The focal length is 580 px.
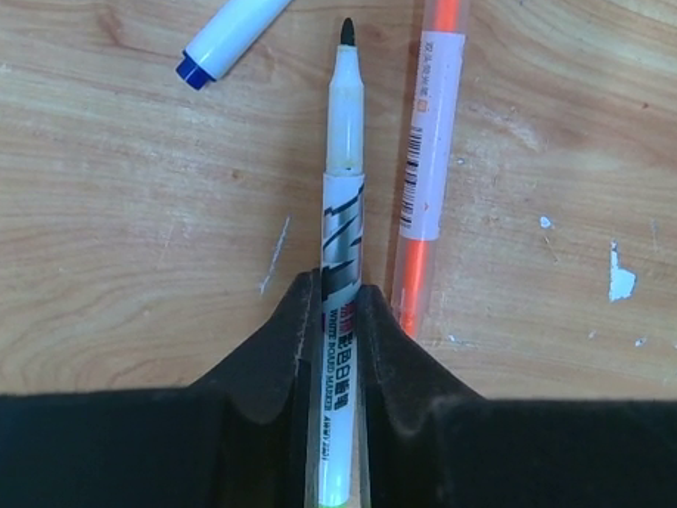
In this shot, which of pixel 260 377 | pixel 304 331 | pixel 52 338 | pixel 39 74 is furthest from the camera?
pixel 52 338

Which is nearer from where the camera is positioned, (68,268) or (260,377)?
(260,377)

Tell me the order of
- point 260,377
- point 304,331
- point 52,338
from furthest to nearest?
1. point 52,338
2. point 304,331
3. point 260,377

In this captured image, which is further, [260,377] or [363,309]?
[363,309]

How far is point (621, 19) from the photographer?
0.134 meters

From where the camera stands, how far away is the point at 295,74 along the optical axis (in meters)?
0.134

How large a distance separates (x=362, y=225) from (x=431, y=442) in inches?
4.03

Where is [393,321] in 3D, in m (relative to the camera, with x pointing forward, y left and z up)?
(0.116, -0.011, -0.013)

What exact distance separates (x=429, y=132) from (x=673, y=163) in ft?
0.221

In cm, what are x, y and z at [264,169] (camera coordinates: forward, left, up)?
(14.1, 1.8, 2.1)

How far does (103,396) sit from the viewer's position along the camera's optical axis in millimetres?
36

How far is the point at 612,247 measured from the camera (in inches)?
6.03

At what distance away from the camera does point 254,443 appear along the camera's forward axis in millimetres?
54

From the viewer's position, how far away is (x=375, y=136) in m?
0.140

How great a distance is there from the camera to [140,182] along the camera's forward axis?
141 mm

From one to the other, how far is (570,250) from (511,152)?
3.2 cm

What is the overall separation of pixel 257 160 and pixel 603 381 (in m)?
0.116

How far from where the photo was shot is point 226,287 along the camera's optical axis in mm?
151

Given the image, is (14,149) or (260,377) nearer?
(260,377)

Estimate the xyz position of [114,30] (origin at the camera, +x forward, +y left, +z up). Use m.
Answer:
(0.129, 0.051, 0.051)

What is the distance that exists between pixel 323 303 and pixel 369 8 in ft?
0.232

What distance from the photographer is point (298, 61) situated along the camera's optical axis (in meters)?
0.133

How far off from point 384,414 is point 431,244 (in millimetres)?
79
